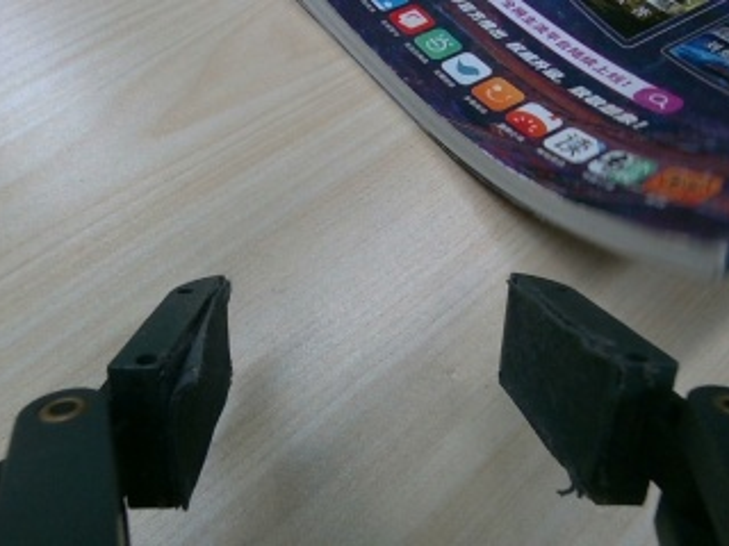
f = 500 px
### Has point [171, 178] got more than 8.9 cm of space between it and the camera? True or false?
True

### Has point [210, 506] got more than 20 cm of space between it and the camera? True or false?
False

### Has point [463, 35] got more than 30 cm of space between it and the camera? True or false?
False

### Has point [386, 46] got more than 22 cm of space between it and the camera? True or false?
False

### Has point [322, 474] got more than 6.3 cm of space between it and the camera? True or false?
True

### Has point [408, 187] got more than 10 cm of space between it and the camera? True or false?
True

